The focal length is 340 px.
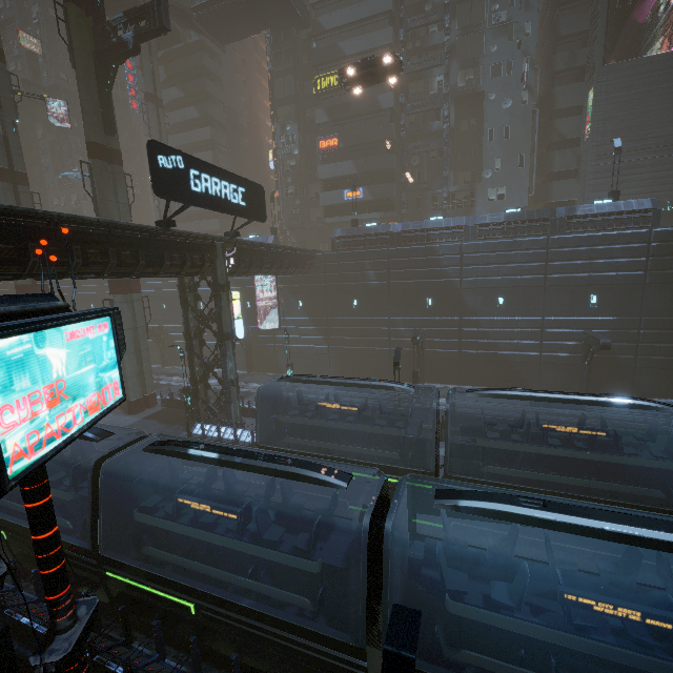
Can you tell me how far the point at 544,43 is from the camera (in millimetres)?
38906

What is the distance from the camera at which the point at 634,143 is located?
30.6 m

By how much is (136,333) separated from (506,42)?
44.4 m

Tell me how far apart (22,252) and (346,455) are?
14247 millimetres

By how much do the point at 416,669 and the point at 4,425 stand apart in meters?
8.11

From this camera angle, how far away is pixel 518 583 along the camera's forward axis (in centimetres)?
637

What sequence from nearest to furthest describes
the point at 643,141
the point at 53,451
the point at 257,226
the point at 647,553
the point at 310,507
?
the point at 53,451
the point at 647,553
the point at 310,507
the point at 643,141
the point at 257,226

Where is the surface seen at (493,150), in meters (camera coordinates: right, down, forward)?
(16.72, -19.74, 35.78)

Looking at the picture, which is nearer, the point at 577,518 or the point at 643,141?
the point at 577,518

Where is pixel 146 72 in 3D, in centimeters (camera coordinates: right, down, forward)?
(-2133, -2972, 3781)

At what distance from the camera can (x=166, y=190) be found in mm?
13031

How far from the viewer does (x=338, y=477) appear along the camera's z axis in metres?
7.96

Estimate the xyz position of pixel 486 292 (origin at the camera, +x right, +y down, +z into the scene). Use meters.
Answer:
(12.10, -3.52, 27.17)

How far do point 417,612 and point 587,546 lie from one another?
11.5m

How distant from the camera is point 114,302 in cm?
2408

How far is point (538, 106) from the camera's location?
1378 inches

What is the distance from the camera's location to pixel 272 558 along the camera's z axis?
777cm

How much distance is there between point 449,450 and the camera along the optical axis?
14062mm

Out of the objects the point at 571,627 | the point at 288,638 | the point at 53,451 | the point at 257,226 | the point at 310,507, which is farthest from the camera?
the point at 257,226

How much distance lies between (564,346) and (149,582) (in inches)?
1124

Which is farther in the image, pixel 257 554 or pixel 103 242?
pixel 103 242

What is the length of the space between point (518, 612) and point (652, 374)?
1041 inches

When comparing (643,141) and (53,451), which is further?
(643,141)
